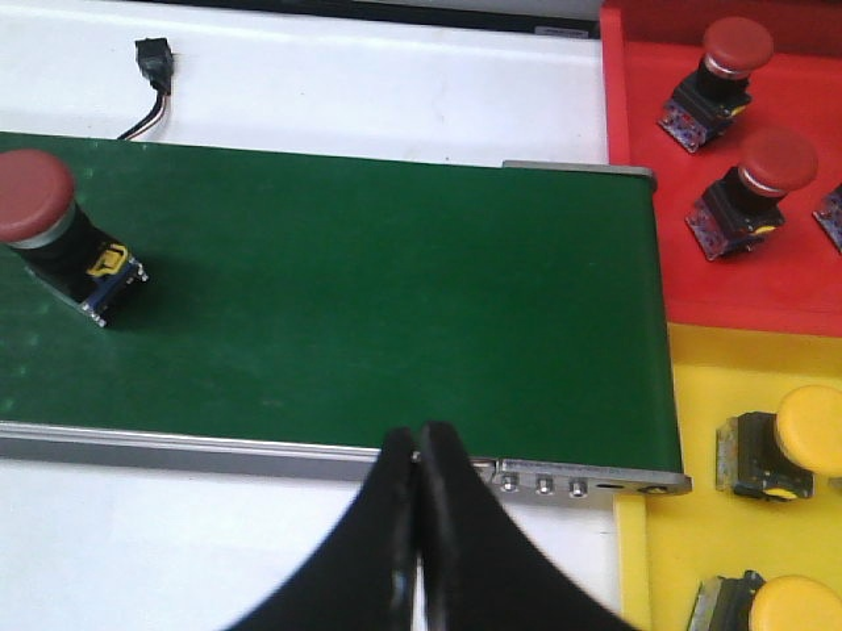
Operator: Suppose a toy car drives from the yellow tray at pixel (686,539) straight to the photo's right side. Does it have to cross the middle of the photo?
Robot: no
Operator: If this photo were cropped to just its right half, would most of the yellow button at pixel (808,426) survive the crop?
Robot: yes
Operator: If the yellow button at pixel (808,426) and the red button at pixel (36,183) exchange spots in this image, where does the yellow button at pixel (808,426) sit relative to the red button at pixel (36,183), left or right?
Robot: left
